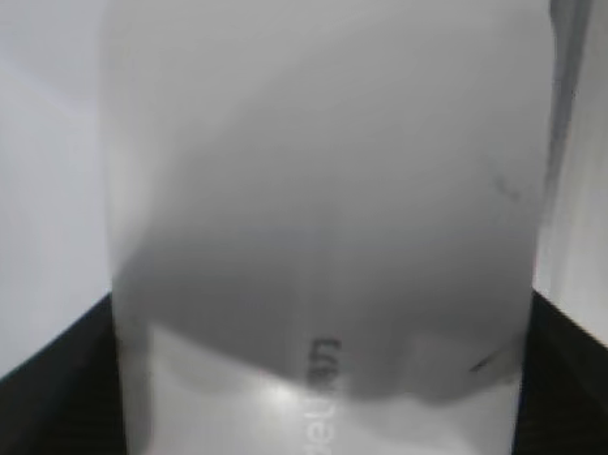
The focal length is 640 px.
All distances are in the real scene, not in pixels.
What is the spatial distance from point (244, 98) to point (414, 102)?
0.023m

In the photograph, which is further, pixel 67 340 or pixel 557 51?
pixel 557 51

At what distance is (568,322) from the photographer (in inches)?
3.81

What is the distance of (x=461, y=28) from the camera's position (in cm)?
8.3

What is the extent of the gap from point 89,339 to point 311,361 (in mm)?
32

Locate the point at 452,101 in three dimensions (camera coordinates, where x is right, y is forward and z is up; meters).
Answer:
(0.020, 0.084, 0.017)

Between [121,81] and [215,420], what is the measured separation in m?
0.051

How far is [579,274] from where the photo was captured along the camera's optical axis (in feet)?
0.829

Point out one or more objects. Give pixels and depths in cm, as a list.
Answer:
- eraser [322,190]: 8.6 cm

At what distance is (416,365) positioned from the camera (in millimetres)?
92

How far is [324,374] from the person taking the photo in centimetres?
9.3

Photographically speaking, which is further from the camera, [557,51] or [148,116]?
[557,51]

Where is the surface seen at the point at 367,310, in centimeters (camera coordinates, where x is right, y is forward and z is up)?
(0.9, 9.0, -1.2)

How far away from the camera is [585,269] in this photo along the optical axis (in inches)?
9.92

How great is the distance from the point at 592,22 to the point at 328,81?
0.177 m

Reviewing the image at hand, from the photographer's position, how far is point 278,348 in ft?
0.303

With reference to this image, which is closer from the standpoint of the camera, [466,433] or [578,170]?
[466,433]

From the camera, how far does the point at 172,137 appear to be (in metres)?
0.087
